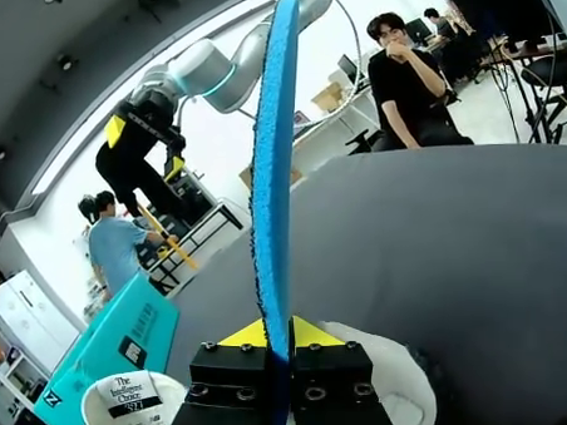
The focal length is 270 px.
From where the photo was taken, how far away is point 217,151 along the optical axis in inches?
119.04

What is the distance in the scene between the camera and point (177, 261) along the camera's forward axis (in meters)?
3.04

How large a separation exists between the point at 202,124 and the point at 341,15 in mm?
2578

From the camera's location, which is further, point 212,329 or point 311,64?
point 311,64

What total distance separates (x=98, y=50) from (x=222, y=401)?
3644mm

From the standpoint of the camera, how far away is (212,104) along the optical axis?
53.4 cm

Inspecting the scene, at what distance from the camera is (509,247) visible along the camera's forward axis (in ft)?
0.57

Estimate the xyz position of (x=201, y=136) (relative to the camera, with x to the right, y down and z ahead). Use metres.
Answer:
(-0.976, -0.913, 2.963)

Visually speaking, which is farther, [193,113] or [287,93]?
[193,113]

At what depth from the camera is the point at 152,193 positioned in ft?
6.86

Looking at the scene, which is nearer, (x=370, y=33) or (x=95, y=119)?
(x=370, y=33)

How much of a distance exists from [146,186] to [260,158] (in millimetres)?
2267

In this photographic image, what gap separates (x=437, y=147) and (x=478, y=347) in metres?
0.40

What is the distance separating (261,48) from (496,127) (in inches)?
86.83

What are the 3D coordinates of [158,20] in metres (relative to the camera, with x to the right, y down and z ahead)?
(-1.480, -2.297, 2.284)

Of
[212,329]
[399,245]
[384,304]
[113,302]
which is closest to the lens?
[384,304]

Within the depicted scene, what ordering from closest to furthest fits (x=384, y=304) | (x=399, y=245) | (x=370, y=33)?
(x=384, y=304), (x=399, y=245), (x=370, y=33)

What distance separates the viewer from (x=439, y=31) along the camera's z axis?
105.77 inches

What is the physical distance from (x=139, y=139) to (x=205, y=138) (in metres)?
2.82

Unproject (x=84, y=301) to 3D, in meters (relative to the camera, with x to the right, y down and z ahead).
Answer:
(-2.639, 1.171, 2.643)

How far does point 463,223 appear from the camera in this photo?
9.75 inches

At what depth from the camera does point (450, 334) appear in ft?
0.54

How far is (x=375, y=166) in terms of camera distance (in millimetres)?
577
